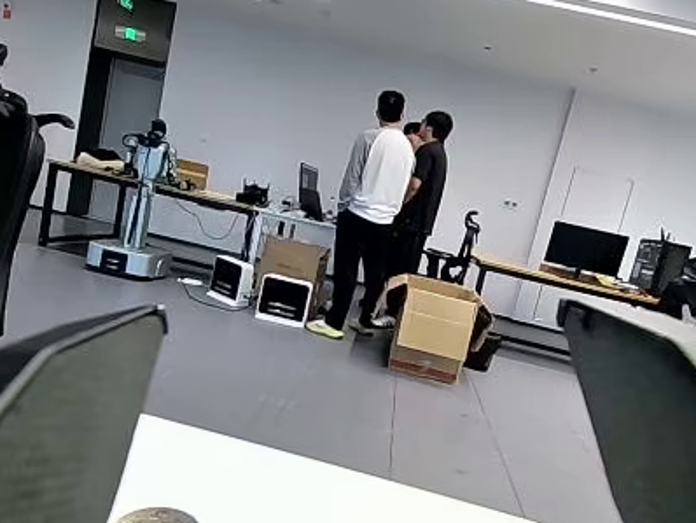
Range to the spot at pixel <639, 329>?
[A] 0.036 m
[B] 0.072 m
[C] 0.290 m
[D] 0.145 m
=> B
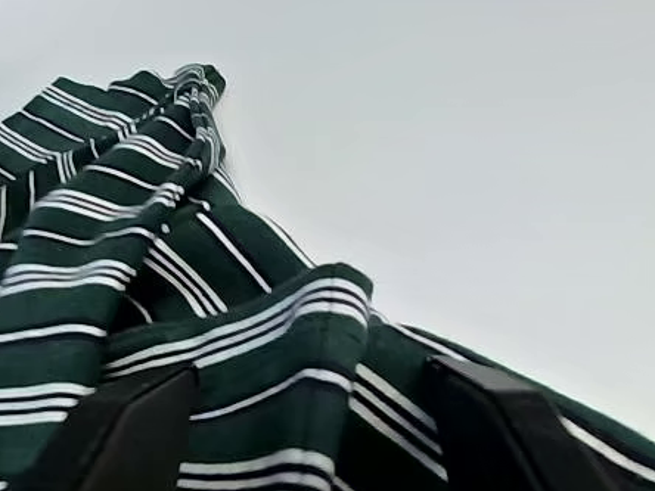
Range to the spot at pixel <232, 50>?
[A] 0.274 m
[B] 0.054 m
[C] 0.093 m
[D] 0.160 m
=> A
